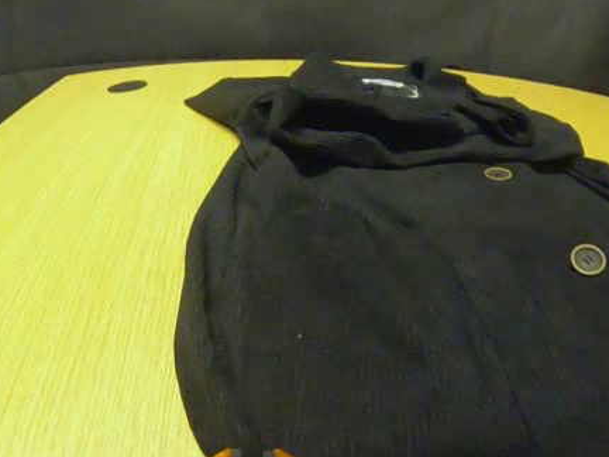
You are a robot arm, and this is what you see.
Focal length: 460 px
depth offset the black buttoned garment at pixel (458, 323) relative to point (198, 402): 3 centimeters.
point (378, 370) camera distance: 16 centimeters.
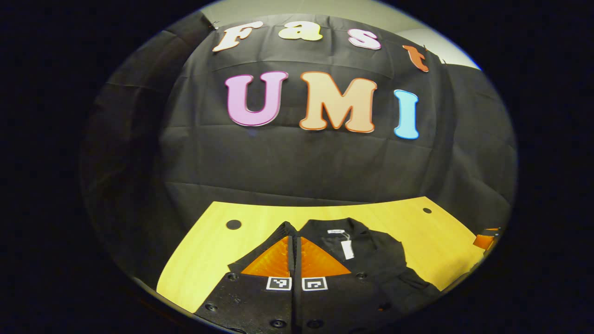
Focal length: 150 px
depth offset the black cloth wall at pixel (325, 162) relative to the pale yellow wooden tabletop at pixel (209, 250): 33 centimeters.
the black collared fabric garment at pixel (357, 252) camera distance: 29 centimeters.
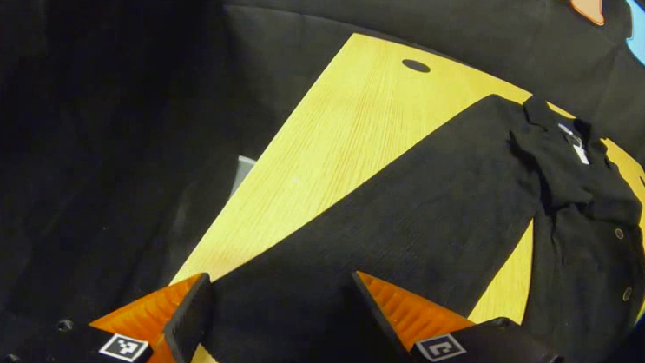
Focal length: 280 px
depth offset point (505, 214) relative to the sleeve at pixel (386, 230): 3 centimeters.
point (193, 129) camera distance: 67 centimeters.
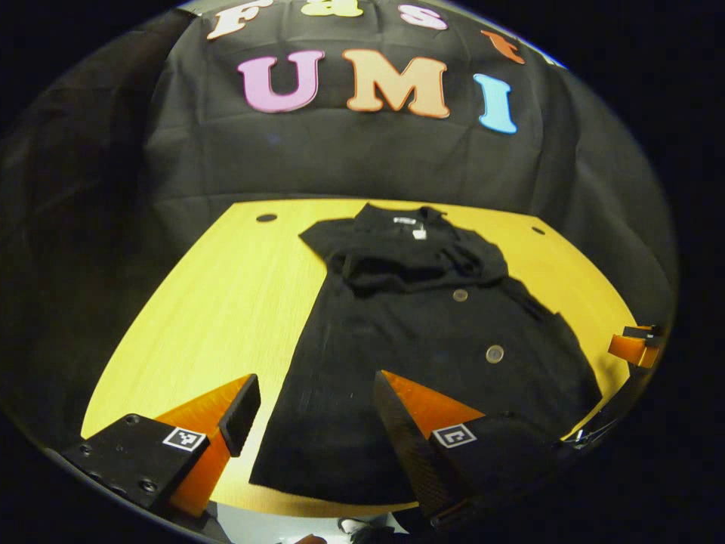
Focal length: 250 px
point (194, 224) camera distance: 75 centimeters.
